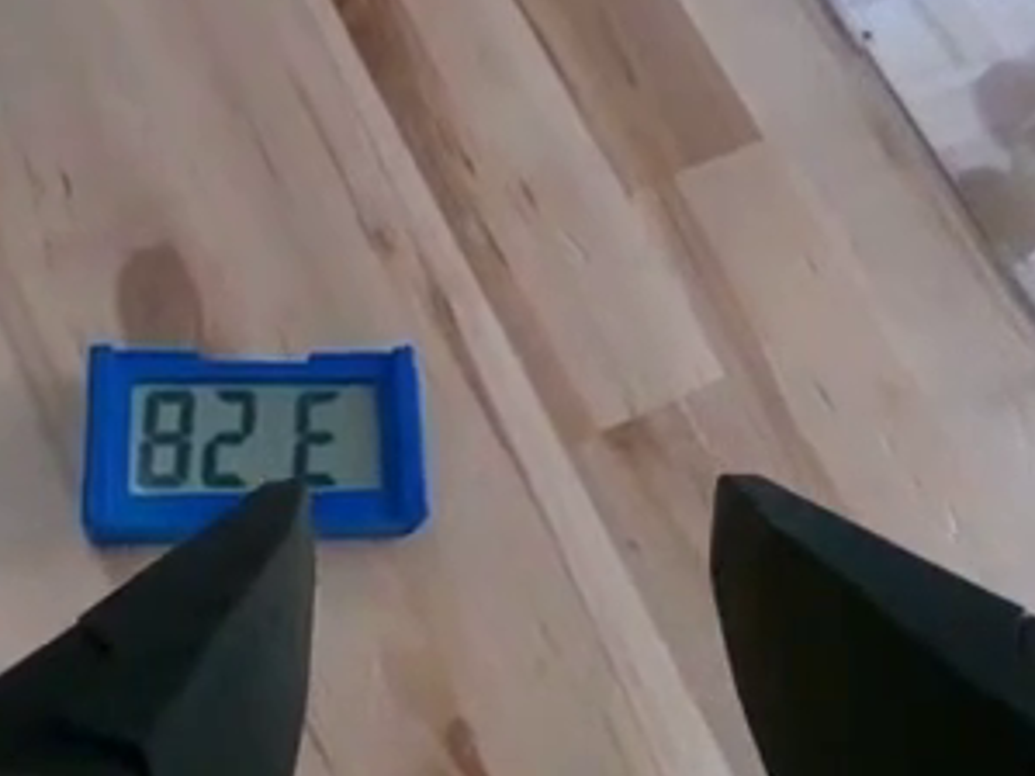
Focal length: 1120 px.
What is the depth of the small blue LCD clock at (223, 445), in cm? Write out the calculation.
Real size: about 6.2 cm
Edges: (84, 445), (424, 445)
Size in pixels = 424 - 84 = 340 px
Distance from the camera = focal length * real size / size in pixels = 1120 * 6.2 / 340 = 20.4 cm
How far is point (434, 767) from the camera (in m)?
0.206
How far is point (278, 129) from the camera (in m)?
0.250
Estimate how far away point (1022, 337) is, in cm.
27.3
